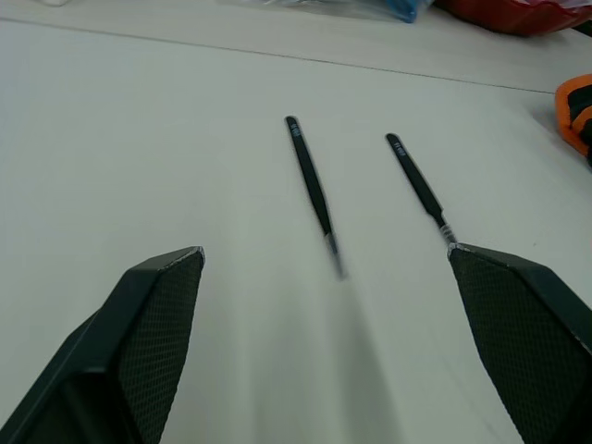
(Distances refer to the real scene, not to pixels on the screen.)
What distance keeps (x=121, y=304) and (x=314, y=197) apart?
136 mm

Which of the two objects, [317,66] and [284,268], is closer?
[284,268]

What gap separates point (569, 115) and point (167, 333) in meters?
0.351

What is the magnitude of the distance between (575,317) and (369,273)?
109mm

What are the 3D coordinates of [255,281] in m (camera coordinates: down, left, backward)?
(0.026, 0.017, -0.154)

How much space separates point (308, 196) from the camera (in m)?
0.194

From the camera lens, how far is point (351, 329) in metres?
0.148

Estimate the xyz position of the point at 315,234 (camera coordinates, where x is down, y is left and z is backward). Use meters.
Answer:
(0.007, -0.010, -0.177)

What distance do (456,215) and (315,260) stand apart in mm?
93

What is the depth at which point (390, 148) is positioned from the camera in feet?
0.775

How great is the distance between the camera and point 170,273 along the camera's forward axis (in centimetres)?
7.8

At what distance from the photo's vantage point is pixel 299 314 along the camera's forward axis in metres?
0.148

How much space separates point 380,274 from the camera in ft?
0.556

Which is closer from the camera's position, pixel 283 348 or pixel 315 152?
pixel 283 348

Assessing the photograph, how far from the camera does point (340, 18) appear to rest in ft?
1.267

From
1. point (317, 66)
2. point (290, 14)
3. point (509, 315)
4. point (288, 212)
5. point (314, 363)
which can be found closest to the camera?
point (509, 315)

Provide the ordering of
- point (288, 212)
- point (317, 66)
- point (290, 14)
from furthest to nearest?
point (290, 14) → point (317, 66) → point (288, 212)

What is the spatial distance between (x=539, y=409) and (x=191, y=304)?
0.256 ft

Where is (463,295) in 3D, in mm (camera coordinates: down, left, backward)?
(20, -44, -95)

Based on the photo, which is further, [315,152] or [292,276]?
[315,152]

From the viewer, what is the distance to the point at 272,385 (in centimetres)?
12.7

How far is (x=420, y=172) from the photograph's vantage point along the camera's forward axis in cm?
22.3

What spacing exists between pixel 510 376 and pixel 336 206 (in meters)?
0.127
